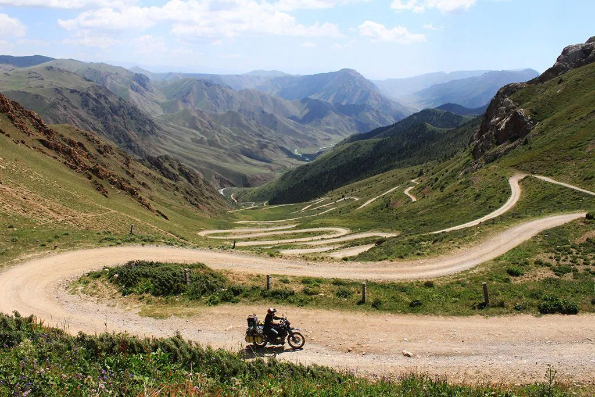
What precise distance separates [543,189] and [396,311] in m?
45.6

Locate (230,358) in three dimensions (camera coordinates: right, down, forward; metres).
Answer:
(-2.76, 6.57, 13.98)

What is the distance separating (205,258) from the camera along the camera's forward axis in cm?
3303

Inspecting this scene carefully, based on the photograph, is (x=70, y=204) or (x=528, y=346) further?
(x=70, y=204)

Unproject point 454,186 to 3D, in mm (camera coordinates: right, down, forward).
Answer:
(35416, -2760, 76875)

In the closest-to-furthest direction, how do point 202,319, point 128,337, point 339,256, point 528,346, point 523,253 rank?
point 128,337 < point 528,346 < point 202,319 < point 523,253 < point 339,256

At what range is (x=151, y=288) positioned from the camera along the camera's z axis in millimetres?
23219

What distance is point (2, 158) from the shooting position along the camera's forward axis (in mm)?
52719

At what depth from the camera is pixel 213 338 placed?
1805cm

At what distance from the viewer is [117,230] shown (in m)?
47.6

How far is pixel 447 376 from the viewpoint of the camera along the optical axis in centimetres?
1446

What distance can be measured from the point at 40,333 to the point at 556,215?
48.9 meters

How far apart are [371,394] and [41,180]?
2395 inches

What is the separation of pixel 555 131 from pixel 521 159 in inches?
481

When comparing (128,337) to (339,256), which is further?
(339,256)

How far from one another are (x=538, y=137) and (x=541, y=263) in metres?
62.2

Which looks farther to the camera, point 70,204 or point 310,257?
point 70,204

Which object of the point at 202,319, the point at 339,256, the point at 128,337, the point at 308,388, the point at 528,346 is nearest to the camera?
the point at 308,388

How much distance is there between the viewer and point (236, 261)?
32656 mm

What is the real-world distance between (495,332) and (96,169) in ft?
281

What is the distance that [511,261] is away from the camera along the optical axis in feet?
92.5

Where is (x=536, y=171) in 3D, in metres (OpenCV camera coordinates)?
(43.27, -4.85, 61.66)

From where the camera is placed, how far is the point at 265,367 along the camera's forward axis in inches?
543
